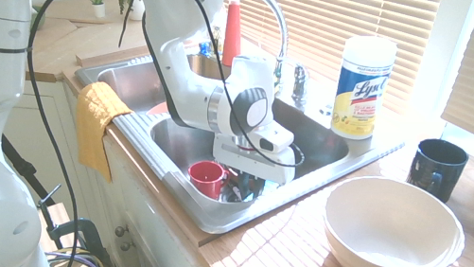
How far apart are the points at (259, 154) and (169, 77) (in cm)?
25.3
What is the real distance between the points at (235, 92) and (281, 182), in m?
0.230
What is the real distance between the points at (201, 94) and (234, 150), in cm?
19.9
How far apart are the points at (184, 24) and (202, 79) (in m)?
0.198
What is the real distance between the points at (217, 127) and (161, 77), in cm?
12.9
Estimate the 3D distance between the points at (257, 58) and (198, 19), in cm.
21.8
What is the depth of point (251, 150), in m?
0.775
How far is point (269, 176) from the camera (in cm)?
78.2
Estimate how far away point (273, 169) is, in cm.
76.6
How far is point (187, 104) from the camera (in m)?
0.669
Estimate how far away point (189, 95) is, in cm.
66.7
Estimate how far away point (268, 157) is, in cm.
76.6
